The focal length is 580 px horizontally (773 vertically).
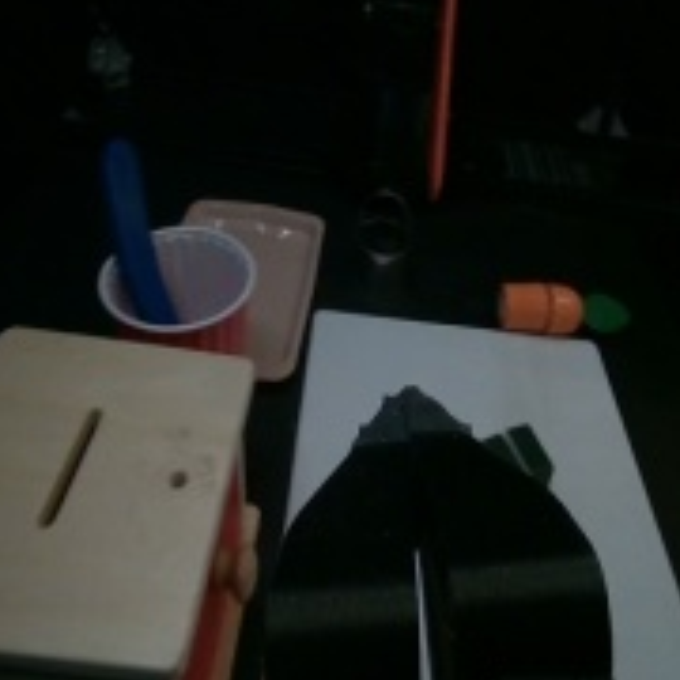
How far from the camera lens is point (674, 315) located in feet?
1.881

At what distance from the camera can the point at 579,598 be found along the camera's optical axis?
69mm

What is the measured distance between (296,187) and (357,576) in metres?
0.628

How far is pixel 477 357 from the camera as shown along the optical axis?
1.689ft

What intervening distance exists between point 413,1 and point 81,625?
0.578m

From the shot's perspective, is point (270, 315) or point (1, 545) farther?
point (270, 315)

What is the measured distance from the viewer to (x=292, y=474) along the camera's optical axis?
0.422 meters

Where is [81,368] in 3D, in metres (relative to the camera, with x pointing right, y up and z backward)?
(-0.140, -0.011, -0.328)

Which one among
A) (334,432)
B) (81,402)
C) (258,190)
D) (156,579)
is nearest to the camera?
(156,579)

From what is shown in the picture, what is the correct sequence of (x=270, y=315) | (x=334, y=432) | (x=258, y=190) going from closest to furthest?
(x=334, y=432), (x=270, y=315), (x=258, y=190)

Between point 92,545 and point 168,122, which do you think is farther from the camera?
point 168,122

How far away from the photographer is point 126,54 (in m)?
0.816

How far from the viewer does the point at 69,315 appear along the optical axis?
522 millimetres

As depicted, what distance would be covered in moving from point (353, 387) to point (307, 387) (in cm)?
3.7

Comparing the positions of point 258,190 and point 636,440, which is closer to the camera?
point 636,440

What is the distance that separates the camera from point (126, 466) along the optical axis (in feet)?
0.945

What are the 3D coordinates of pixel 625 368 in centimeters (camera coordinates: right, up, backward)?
(26.4, -2.0, -51.7)

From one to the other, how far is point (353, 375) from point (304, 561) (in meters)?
0.412

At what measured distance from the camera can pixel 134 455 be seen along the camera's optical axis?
0.960ft

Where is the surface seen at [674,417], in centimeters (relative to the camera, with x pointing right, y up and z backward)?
(29.0, -5.0, -48.0)

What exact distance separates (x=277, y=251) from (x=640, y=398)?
0.358 m

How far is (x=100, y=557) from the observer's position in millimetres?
258
